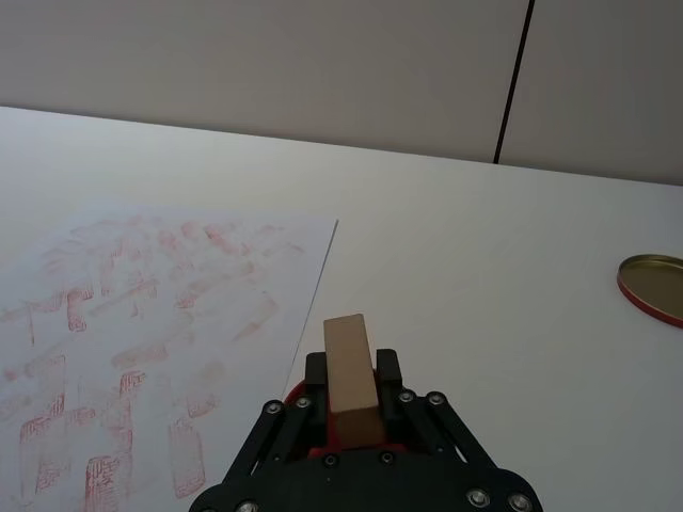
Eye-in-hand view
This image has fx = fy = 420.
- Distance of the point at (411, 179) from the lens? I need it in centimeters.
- 38.0 centimeters
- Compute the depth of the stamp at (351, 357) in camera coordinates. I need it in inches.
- 6.3 inches
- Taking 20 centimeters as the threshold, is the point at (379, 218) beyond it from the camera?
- Yes
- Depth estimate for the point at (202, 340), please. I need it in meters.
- 0.238 meters
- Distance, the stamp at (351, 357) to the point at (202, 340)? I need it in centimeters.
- 11.4 centimeters
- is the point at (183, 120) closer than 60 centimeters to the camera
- Yes
